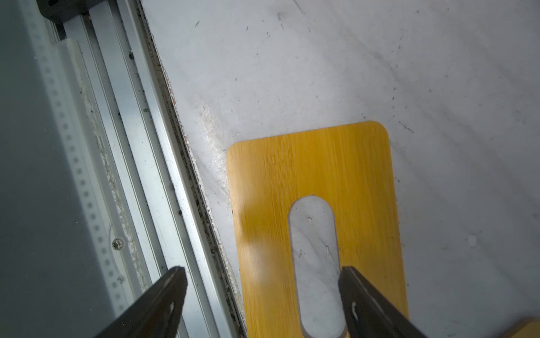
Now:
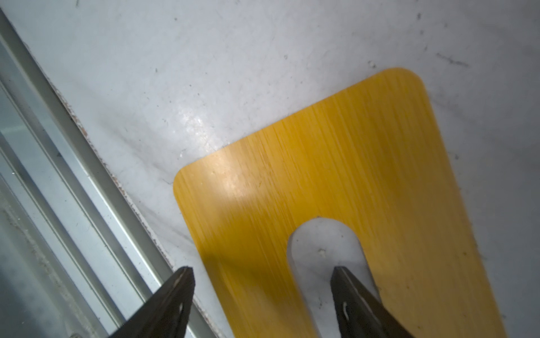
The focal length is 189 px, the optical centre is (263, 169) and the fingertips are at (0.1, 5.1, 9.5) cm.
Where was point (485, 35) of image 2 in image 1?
[424, 119]
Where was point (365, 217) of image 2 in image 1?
[340, 202]
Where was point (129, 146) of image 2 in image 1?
[202, 119]
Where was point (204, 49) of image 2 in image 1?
[269, 76]
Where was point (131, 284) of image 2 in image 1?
[171, 213]
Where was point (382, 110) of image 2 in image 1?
[363, 142]
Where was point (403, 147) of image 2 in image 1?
[370, 167]
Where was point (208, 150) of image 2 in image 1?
[255, 136]
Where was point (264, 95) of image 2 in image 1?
[298, 114]
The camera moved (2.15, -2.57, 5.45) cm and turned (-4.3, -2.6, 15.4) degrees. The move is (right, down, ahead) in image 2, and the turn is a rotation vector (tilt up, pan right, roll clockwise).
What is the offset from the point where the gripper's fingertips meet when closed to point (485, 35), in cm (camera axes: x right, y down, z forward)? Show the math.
In image 1: (424, 119)
Lens distortion: small
Without the rotation = (424, 119) rotated by (4.3, 2.6, -15.4) degrees = (422, 56)
Disparity in x = 422 - 485 = -63 px
Pixels from centre = 422 - 263 = 159 px
Depth = (focal length * move right - pixels from centre * move ahead) / disparity = (189 * 2.15 - 159 * 5.45) / (-63) = (406.35 - 866.55) / (-63) = -460.2 / (-63) = 7.3 cm
Right of the camera ≈ 8.7 cm
Down from the camera ≈ -4.8 cm
Offset = (right, down, depth) - fingertips = (8.7, -4.8, 7.3) - (0.1, 5.1, 9.5) = (8.6, -9.9, -2.2) cm
Would the fingertips close on that exact spot? no
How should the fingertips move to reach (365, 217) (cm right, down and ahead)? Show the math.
In image 1: (340, 202)
Lens distortion: small
Without the rotation = (340, 202) rotated by (4.3, 2.6, -15.4) degrees = (354, 165)
Disparity in y = 165 - 217 = -52 px
Pixels from centre = 165 - 169 = -4 px
Depth = (focal length * move down - pixels from centre * move ahead) / disparity = (189 * (-2.57) - (-4) * 5.45) / (-52) = (-485.73 - (-21.8)) / (-52) = -463.93 / (-52) = 8.9 cm
Right of the camera ≈ 4.8 cm
Down from the camera ≈ 2.1 cm
Offset = (right, down, depth) - fingertips = (4.8, 2.1, 8.9) - (0.1, 5.1, 9.5) = (4.7, -3.0, -0.6) cm
Would the fingertips close on that exact spot? no
